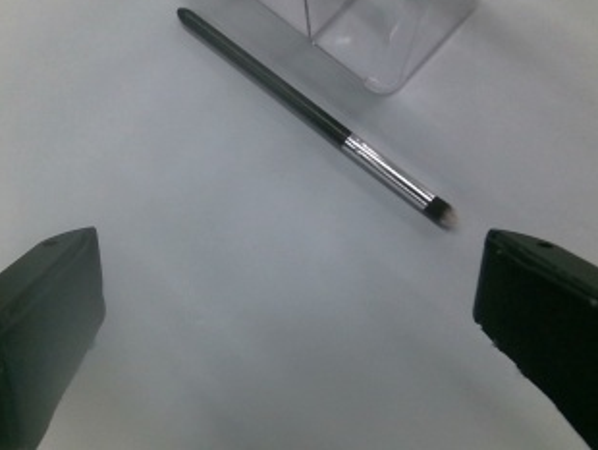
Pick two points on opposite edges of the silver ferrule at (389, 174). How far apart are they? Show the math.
True size ≈ 4.0 cm
Endpoints: (346, 141), (428, 203)
Size in the image = √((428 − 346)² + (203 − 141)²) = 103 px
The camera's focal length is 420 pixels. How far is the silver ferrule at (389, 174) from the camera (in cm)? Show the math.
Depth = focal length × true size / size in the image = 420 × 4.0 / 103 = 16.3 cm
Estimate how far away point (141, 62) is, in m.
0.20
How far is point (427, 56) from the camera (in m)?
0.17
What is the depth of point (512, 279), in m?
0.08
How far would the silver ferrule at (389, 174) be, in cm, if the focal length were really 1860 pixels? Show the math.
Depth = focal length × true size / size in the image = 1860 × 4.0 / 103 = 72.2 cm
